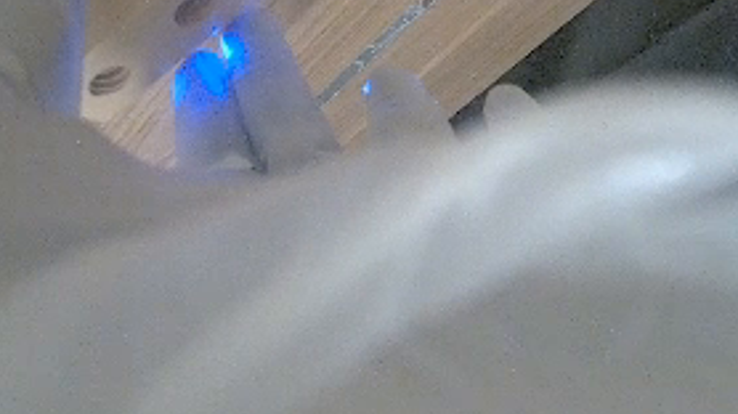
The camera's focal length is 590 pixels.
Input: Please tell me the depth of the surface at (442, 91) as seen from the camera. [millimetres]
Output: Maybe 478 millimetres.
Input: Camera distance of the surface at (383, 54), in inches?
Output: It's about 13.1 inches away.
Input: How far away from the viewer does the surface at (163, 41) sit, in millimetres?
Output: It's 141 millimetres away.
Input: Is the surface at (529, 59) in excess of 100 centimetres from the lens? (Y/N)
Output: N
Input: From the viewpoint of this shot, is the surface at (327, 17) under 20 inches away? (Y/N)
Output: Y
